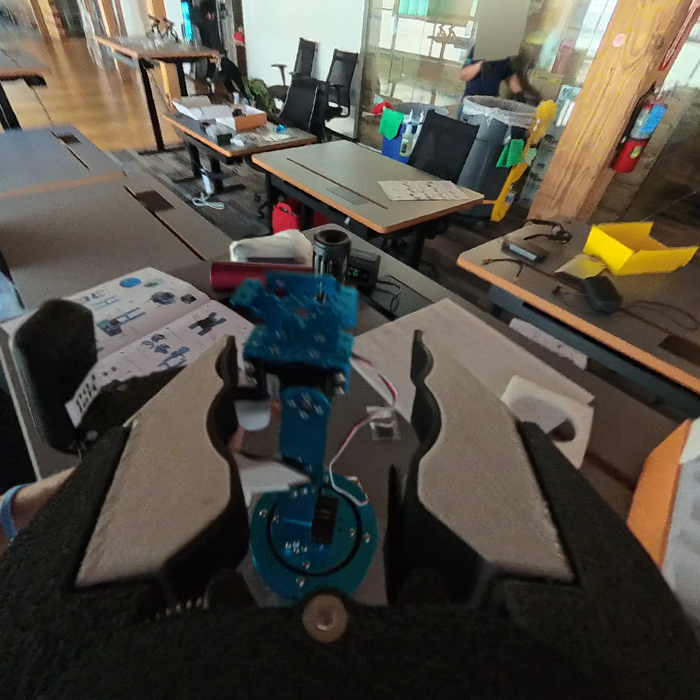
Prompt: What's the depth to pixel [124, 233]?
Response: It's 1.559 metres away.

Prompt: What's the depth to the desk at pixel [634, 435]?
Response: It's 0.569 metres away.

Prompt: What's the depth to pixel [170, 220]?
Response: It's 1.687 metres away.

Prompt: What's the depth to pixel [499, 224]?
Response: It's 3.752 metres away.

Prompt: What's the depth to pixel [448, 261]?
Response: It's 3.123 metres away.

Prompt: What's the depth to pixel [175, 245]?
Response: It's 1.527 metres away.

